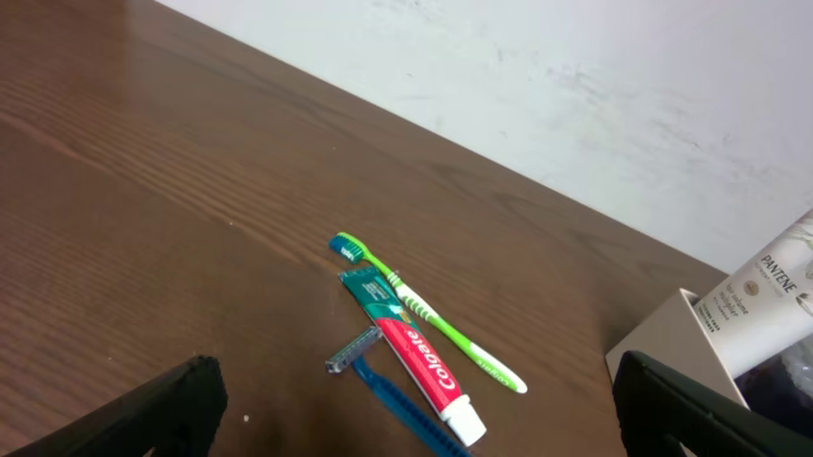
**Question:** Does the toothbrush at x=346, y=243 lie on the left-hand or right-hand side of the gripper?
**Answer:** left

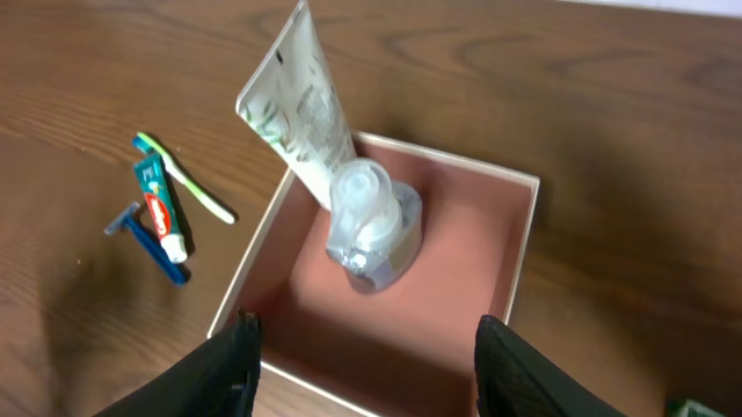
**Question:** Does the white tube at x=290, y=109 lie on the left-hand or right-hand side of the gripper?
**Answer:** left

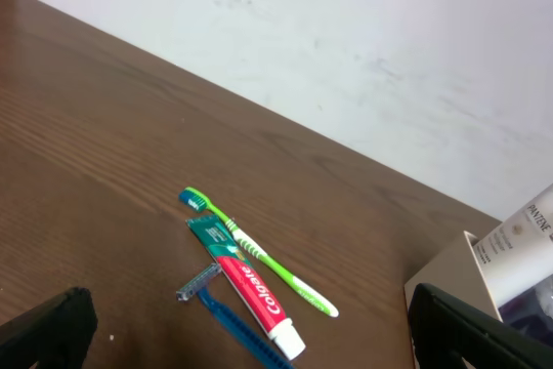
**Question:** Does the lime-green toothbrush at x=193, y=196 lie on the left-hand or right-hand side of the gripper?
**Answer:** left

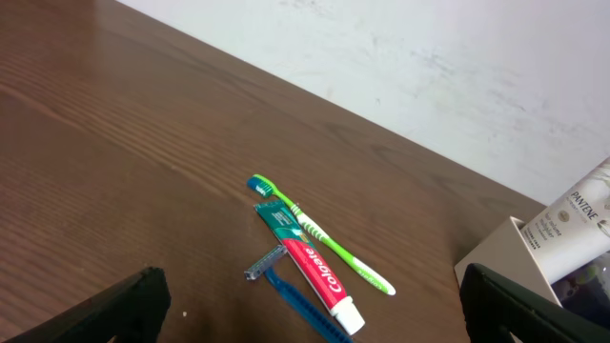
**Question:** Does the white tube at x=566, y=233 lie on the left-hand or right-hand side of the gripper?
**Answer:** right

